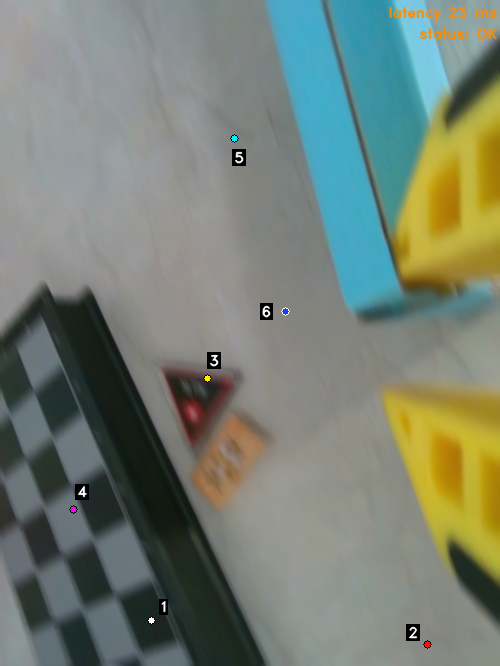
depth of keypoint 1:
10.3 inches.
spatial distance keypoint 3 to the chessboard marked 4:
5.6 inches.
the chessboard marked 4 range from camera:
11.6 inches.
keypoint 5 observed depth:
10.5 inches.
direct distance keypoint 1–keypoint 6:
8.5 inches.
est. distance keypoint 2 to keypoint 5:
12.5 inches.
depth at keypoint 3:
10.8 inches.
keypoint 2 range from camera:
8.6 inches.
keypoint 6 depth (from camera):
10.0 inches.
